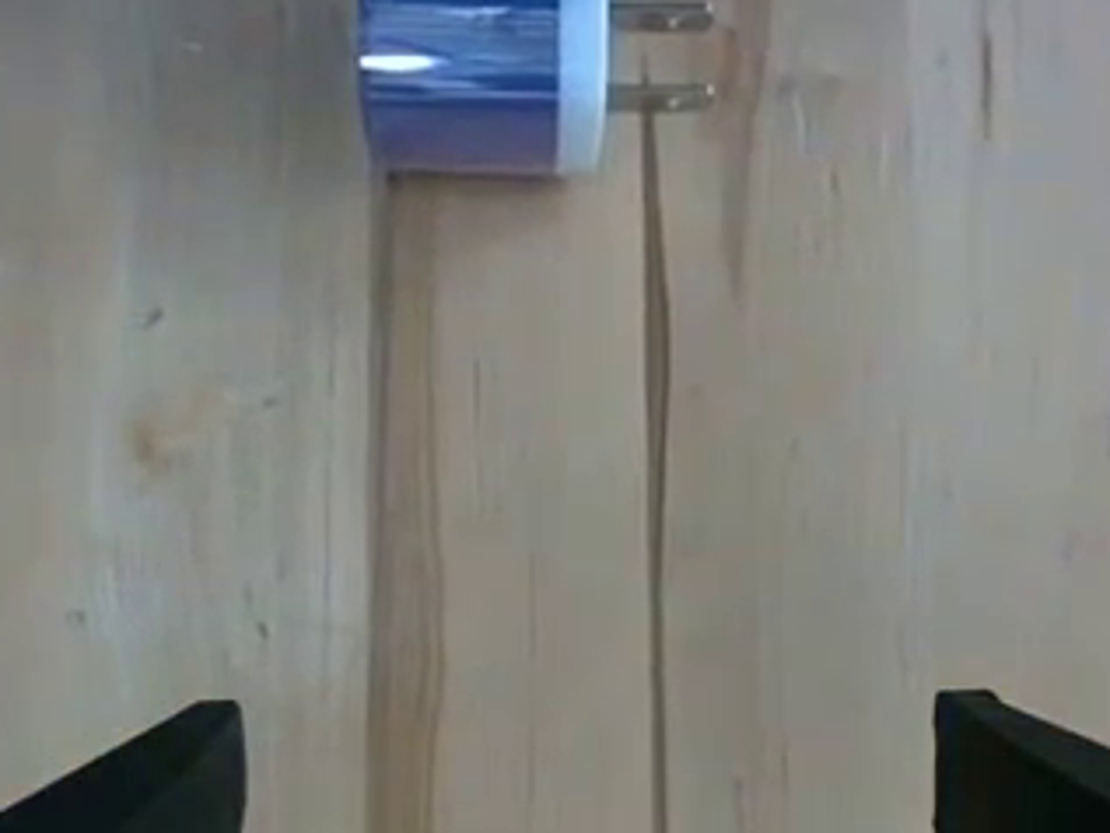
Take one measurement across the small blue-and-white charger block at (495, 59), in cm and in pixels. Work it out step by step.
True span ≈ 3.4 cm
Endpoints: (362, 59), (607, 59)
Span in pixels = 607 − 362 = 245 px
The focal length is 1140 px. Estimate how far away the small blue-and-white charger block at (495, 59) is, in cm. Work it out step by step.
Distance = focal length × true span / span in pixels = 1140 × 3.4 / 245 = 15.8 cm
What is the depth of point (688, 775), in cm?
17.5
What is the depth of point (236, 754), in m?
0.106
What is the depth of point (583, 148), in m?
0.163
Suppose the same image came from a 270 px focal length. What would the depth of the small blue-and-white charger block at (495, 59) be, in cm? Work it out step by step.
Distance = focal length × true span / span in pixels = 270 × 3.4 / 245 = 3.7 cm
